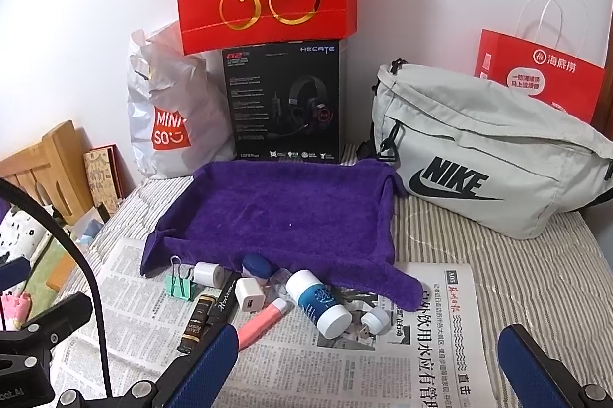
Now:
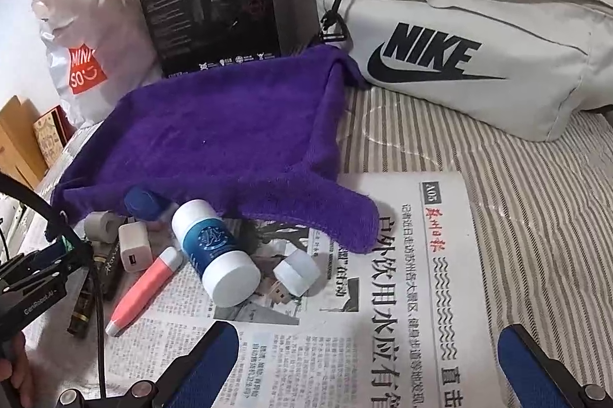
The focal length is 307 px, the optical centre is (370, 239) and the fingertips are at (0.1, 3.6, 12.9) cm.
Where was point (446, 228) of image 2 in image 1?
[460, 299]
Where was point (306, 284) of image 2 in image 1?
[381, 327]
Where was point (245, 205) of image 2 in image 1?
[334, 277]
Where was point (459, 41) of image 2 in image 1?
[475, 174]
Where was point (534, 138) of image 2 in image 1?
[520, 237]
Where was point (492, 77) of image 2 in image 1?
[493, 198]
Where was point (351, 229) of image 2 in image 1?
[405, 297]
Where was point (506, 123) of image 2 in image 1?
[501, 228]
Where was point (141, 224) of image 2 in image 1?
[255, 279]
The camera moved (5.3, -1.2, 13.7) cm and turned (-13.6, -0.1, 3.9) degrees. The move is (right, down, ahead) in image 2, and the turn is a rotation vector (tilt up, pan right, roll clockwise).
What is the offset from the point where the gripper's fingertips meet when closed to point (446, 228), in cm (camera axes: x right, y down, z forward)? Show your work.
In image 1: (460, 299)
Lens distortion: too large to triangulate
Depth by eye ≈ 20.5 cm
Right of the camera ≈ 5.3 cm
Down from the camera ≈ -0.7 cm
From the fingertips = (right, down, depth) − fingertips = (5.3, -0.7, 20.5) − (0.1, 3.6, 12.9) = (5.2, -4.3, 7.6) cm
Between the fingers? no
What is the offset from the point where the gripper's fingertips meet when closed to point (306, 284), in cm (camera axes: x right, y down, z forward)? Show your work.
In image 1: (381, 327)
Lens distortion: small
Corrected for the turn = (381, 327) rotated by (13.6, 0.1, -3.9) degrees = (384, 251)
Parallax in x = 384 − 306 = 78 px
Pixels from centre = 384 − 370 = 14 px
Depth = (focal length × move right − pixels from centre × move ahead) / parallax = (307 × 5.3 − 14 × 13.7) / 78 = (1627.1 − 191.8) / 78 = 1435.3 / 78 = 18.4 cm
Right of the camera = (x − centre x) × depth / focal length = (306 − 370) × 18.4 / 307 = -3.8 cm
Down from the camera = (y − centre y) × depth / focal length = (284 − 239) × 18.4 / 307 = 2.7 cm
From the fingertips = (right, down, depth) − fingertips = (-3.8, 2.7, 18.4) − (0.1, 3.6, 12.9) = (-3.9, -0.9, 5.5) cm
Between the fingers? no
